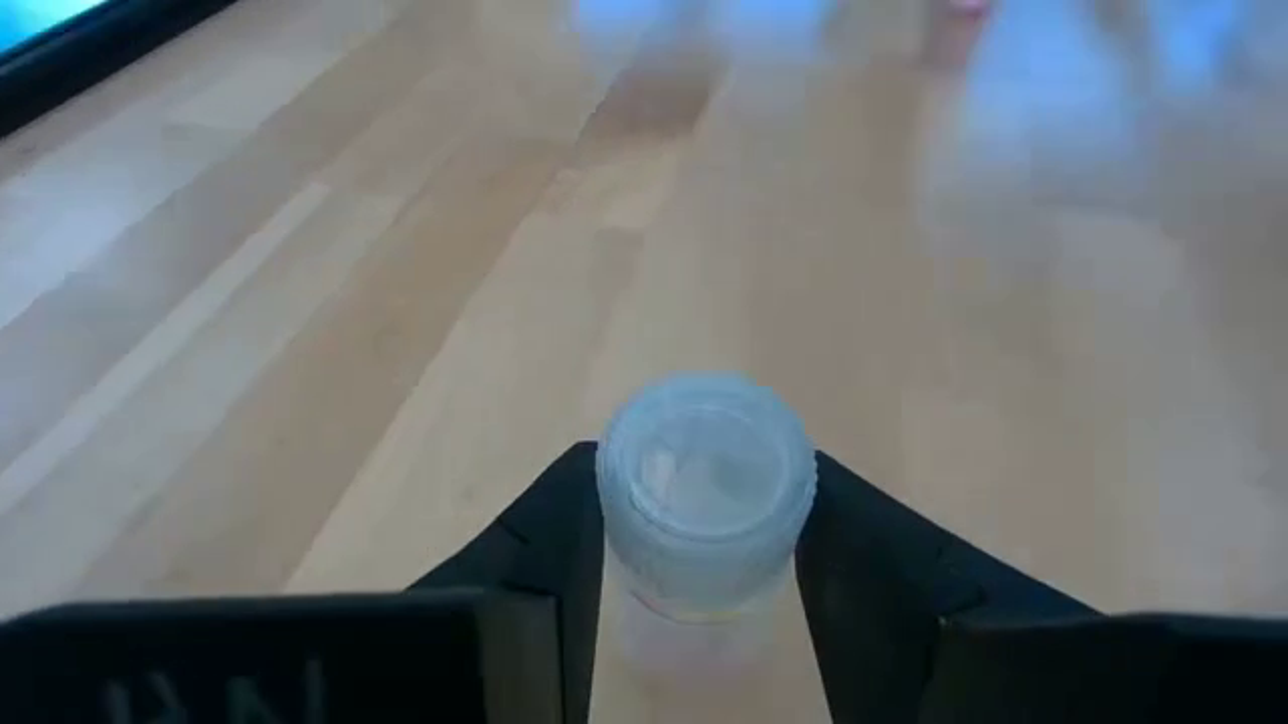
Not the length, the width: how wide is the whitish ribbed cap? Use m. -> around 0.029 m
